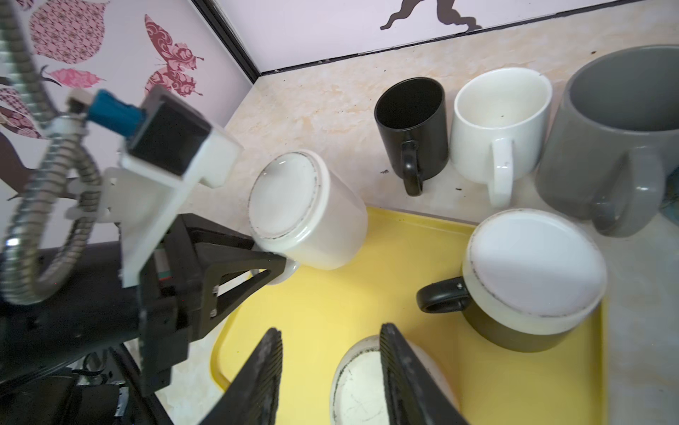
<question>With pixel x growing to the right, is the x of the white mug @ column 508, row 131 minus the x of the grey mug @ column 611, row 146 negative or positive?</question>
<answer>negative</answer>
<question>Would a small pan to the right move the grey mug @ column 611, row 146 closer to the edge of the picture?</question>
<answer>no</answer>
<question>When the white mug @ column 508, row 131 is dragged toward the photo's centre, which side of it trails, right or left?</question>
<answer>right</answer>
